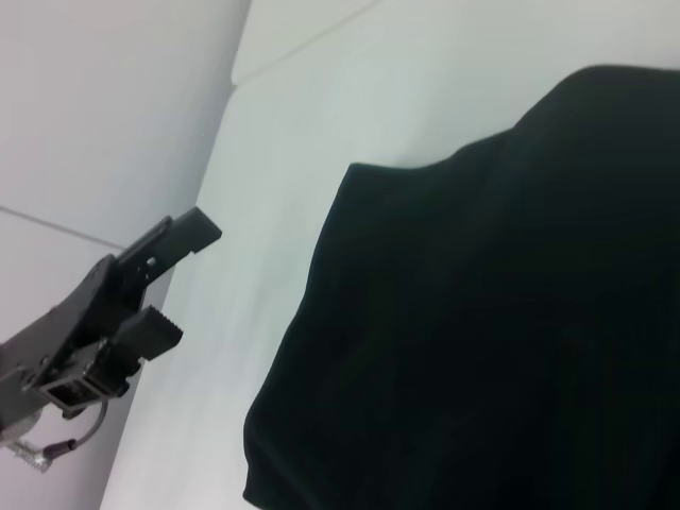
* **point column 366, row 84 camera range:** 49 cm
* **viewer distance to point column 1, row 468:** 70 cm
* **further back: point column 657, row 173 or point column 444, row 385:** Point column 444, row 385
